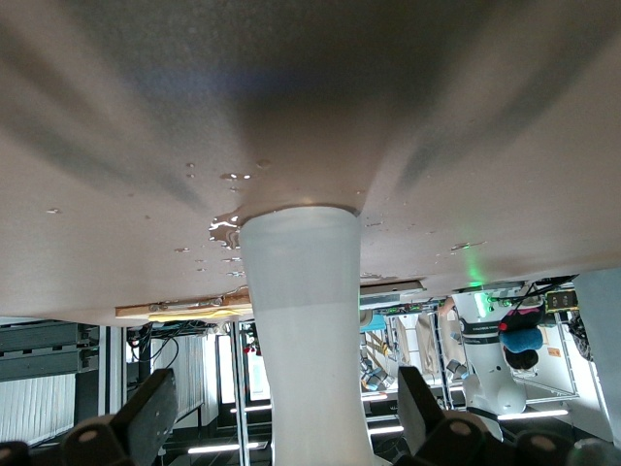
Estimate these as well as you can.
From the viewpoint of this photo, the surface at <210, 222> is 20 centimeters away.
The depth of the surface at <535, 108> is 12 centimeters.
The surface at <93, 34> appears at a camera distance of 7 centimeters.
The surface at <319, 228> and the surface at <542, 52> differ in depth, and the closer of them is the surface at <542, 52>.
The camera sees the surface at <292, 414> at a depth of 18 centimeters.
The surface at <224, 69> is at a depth of 9 centimeters.
